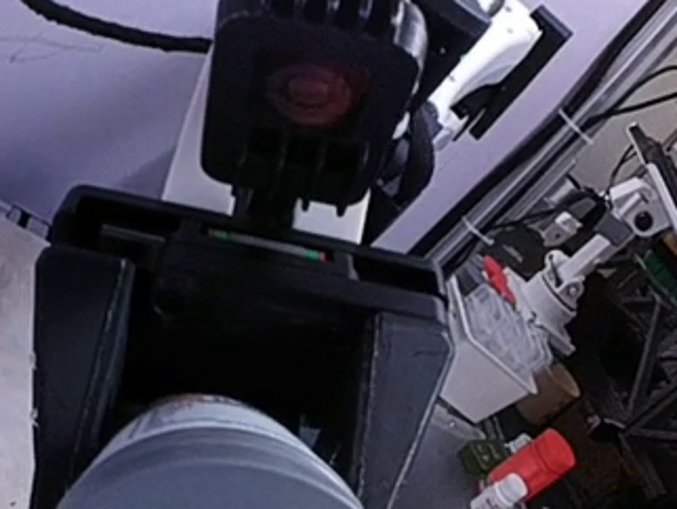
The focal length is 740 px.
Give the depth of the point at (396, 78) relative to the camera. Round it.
0.12 m.

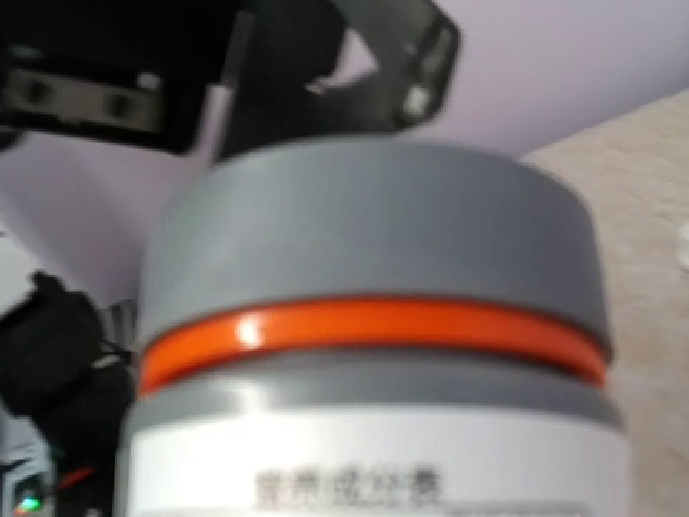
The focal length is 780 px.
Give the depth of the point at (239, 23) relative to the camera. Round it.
0.18 m.

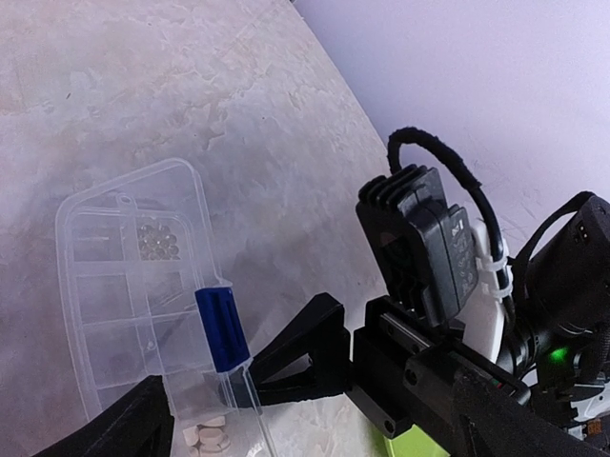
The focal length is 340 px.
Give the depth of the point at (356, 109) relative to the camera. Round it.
0.46 m.

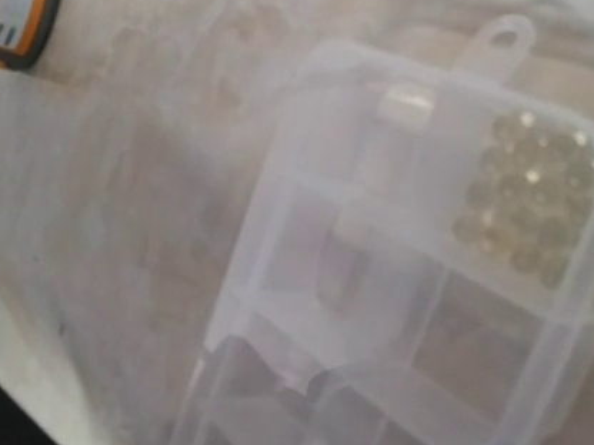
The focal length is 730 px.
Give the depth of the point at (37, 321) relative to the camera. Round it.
0.25 m.

